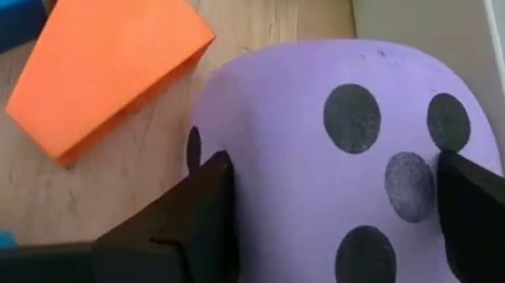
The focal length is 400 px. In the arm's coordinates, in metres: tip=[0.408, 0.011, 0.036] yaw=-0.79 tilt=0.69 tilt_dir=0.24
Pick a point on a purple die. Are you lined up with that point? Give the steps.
Purple die: at (347, 161)
Spot straight below the gripper: (337, 169)
Offset right in the image ≈ -0.006 m, after correcting for the viewing angle (in raw pixels, the point is right of the landing spot)
Offset up in the image ≈ 0.001 m
Image right, in the arm's axes = (cos(yaw), sin(yaw)) = (cos(-0.79), sin(-0.79)) = (0.704, -0.710)
Image up, in the arm's axes = (-sin(yaw), cos(yaw)) = (0.710, 0.704)
Move = offset right × image right + offset up × image up = -0.006 × (0.704, -0.710) + 0.001 × (0.710, 0.704) = (-0.004, 0.005) m
Target = tip + move = (0.408, 0.011) + (-0.004, 0.005) = (0.404, 0.016) m
Distance to move = √((-0.004)² + 0.005²) = 0.006 m
Lined up (within 0.02 m)? 0.006 < 0.02, so yes
